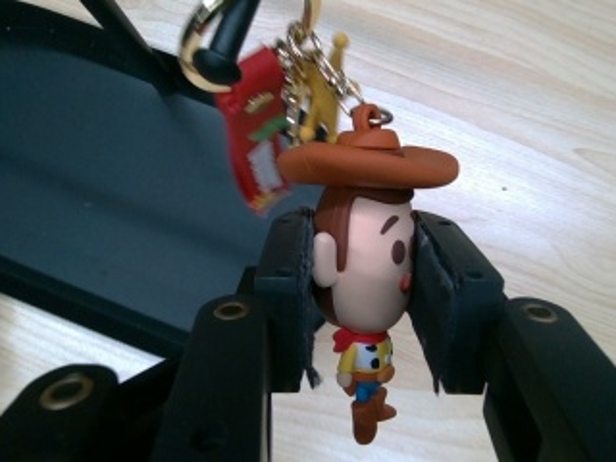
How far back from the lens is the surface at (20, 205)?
0.258 metres.
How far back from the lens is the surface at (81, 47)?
0.263 metres.
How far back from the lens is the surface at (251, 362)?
0.062 metres.
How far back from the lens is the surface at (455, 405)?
0.240 metres.
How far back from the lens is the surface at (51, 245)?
0.256 metres.
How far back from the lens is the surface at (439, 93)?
0.257 metres.
